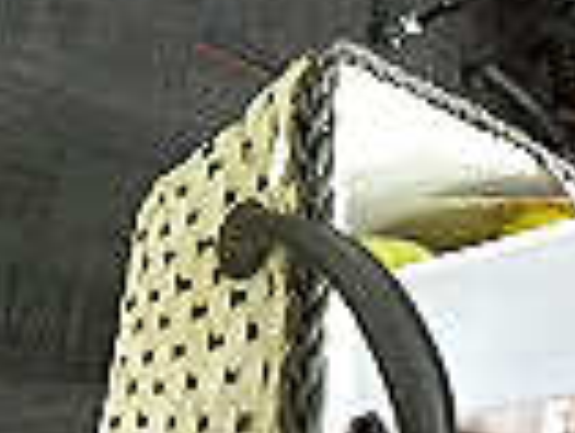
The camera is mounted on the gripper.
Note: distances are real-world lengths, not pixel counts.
<question>Work out how far point (13, 353) is from point (418, 46).</question>
<answer>42.4in.</answer>
<question>nearer the camera? point (13, 353) or point (95, 2)</question>
<answer>Point (13, 353).</answer>
<question>What's the camera depth reading for point (145, 35)?</question>
<answer>31.9in.</answer>
<question>Compute the depth of point (73, 238) in camera coordinates.</question>
<answer>28.1in.</answer>
<question>Camera distance of point (418, 46)?</question>
<answer>48.0in.</answer>
<question>depth check: point (325, 8) vs point (2, 68), which is farther</question>
<answer>Point (325, 8).</answer>
